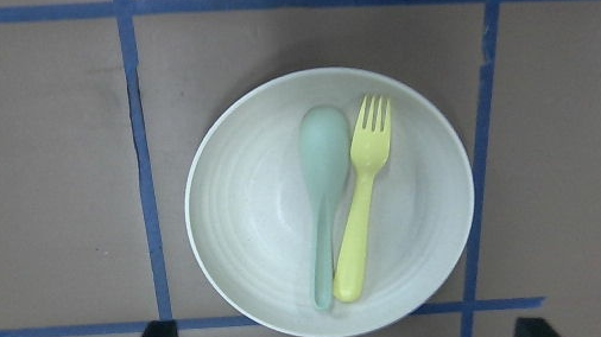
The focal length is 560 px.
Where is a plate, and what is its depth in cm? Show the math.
Pixel: (246, 202)
Edges: (185, 202), (473, 202)
Apparent size = 473 - 185 = 288 px
True size ≈ 19.9 cm
Distance = focal length × true size / apparent size = 560 × 19.9 / 288 = 38.7 cm
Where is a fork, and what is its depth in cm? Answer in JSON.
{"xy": [371, 142], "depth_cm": 37.7}
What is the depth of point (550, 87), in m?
0.391
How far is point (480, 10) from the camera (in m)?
0.369
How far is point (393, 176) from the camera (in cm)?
40.9
